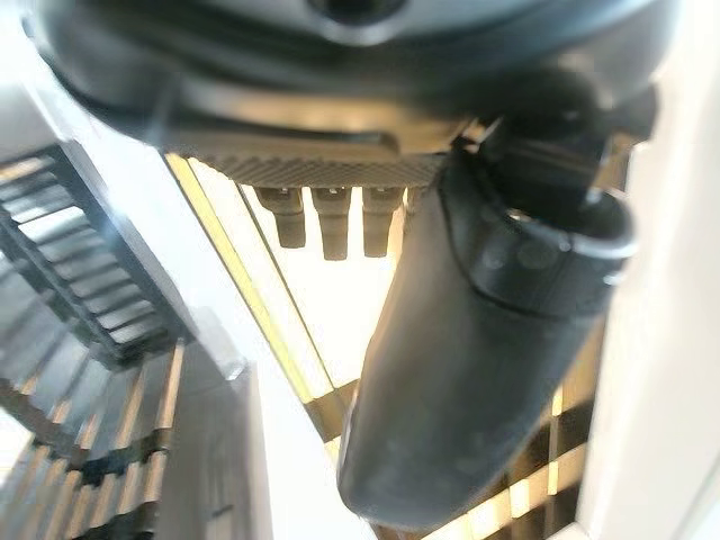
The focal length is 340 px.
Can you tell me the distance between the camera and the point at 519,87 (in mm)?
47

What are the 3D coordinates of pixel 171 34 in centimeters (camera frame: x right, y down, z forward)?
(-2.4, -3.0, 4.1)

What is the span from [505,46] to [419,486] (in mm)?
77

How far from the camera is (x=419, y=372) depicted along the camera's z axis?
63mm

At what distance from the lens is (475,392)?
0.199 ft

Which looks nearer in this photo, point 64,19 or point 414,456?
point 64,19

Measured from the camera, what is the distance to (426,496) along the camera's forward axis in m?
0.072

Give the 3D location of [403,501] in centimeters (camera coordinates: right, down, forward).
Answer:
(0.6, 4.7, 7.4)

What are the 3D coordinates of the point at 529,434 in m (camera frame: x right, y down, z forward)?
(0.030, 0.029, 0.066)

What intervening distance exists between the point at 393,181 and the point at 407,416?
5.1 cm

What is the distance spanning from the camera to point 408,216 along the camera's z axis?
0.120m

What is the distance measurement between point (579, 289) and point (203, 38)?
0.060 m

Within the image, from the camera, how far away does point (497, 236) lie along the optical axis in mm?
49

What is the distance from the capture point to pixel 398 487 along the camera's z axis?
73mm

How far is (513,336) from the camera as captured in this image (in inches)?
2.18

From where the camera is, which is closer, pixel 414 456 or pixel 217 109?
pixel 217 109

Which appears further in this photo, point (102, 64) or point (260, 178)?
point (260, 178)

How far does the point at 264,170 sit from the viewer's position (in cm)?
8.0

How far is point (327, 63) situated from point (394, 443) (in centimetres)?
6.7

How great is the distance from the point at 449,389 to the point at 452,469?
0.019 m
